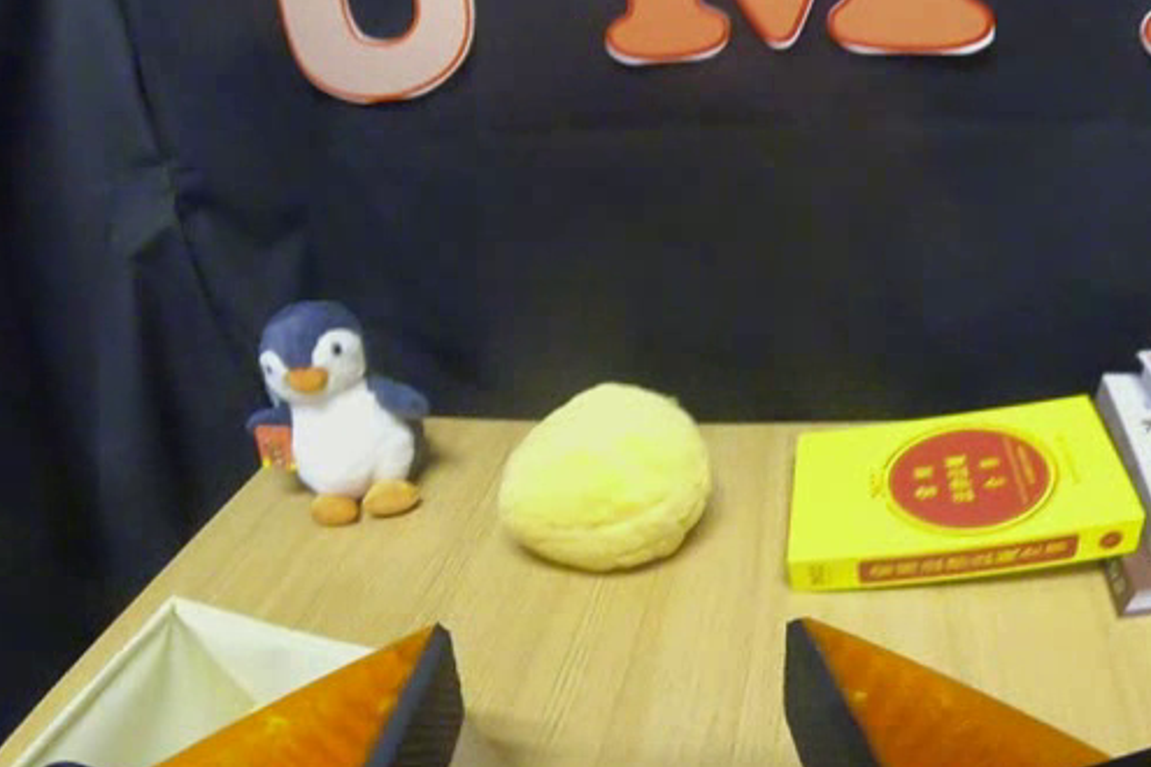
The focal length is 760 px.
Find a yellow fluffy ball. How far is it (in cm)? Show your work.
Position in the image: (608, 477)
Opposite edges: (514, 448), (706, 512)
Size in pixels = √((706 - 514)² + (512 - 448)²) = 202 px
True size ≈ 15.4 cm
Depth = focal length · true size / size in pixels = 760 · 15.4 / 202 = 57.9 cm
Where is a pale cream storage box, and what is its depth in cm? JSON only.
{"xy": [194, 682], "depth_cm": 34.5}
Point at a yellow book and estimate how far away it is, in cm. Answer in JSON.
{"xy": [961, 493], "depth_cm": 51.7}
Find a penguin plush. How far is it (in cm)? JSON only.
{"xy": [338, 410], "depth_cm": 65.2}
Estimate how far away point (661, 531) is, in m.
0.53
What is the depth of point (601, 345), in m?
0.85
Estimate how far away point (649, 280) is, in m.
0.79
